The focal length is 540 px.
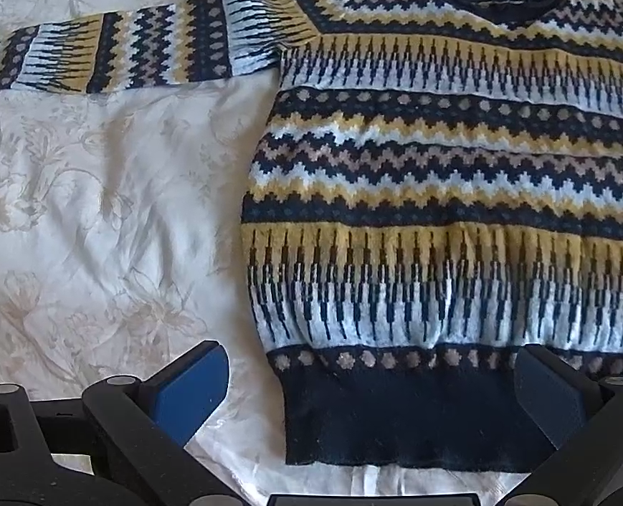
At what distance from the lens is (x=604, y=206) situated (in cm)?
34.2

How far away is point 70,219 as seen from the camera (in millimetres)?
390

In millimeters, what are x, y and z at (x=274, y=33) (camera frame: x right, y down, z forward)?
(-39, -201, 465)

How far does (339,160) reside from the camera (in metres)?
0.384

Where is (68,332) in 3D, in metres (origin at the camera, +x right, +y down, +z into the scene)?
(-0.181, 0.059, 0.364)

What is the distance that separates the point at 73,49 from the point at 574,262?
1.661ft

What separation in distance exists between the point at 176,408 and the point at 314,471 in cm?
22.5

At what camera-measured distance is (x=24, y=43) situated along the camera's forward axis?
49.5 centimetres

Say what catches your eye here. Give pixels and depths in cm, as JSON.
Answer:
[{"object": "small knitted sweater", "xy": [486, 181], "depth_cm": 36.0}]

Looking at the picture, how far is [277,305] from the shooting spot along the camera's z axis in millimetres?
340

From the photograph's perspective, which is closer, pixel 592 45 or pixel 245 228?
pixel 245 228

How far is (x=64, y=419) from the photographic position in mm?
91

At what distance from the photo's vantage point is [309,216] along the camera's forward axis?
354 mm

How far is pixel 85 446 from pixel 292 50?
419 mm

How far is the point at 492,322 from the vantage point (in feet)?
1.043

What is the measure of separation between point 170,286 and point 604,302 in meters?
0.292

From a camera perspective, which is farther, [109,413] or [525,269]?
[525,269]

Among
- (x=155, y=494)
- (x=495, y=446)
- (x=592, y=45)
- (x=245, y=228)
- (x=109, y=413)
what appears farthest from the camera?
(x=592, y=45)
